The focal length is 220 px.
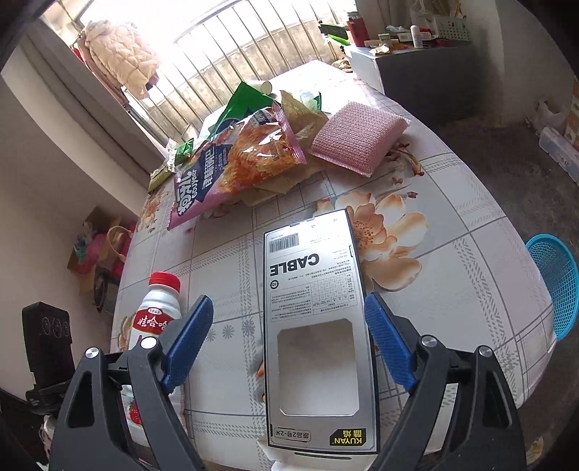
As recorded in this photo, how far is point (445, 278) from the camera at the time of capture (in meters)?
0.133

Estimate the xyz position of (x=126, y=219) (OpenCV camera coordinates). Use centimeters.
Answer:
(-95.6, -11.7, 107.1)

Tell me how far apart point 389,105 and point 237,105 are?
0.241m

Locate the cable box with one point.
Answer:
[311,312]

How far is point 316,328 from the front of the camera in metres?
0.139

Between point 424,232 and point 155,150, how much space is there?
1.334 metres

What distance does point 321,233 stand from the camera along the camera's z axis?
178 mm

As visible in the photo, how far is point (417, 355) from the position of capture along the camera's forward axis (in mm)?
62

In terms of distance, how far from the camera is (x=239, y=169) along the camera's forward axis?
0.250m

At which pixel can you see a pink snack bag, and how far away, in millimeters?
(239,163), 252 millimeters

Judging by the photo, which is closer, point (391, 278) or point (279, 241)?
point (391, 278)

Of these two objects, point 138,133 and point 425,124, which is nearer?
point 425,124

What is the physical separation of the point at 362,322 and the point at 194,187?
26.5cm

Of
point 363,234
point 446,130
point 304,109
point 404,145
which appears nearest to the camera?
point 363,234

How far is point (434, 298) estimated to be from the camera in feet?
0.430

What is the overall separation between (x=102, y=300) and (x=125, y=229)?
44.4 cm

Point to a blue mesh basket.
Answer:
(557, 286)

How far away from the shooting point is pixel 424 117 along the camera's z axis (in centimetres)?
75.9

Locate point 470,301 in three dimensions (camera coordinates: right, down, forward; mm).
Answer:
(131, 45, 115)

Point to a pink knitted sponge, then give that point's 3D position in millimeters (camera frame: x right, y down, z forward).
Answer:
(358,138), at (74, -104, 206)

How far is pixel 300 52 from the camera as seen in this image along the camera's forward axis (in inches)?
58.89
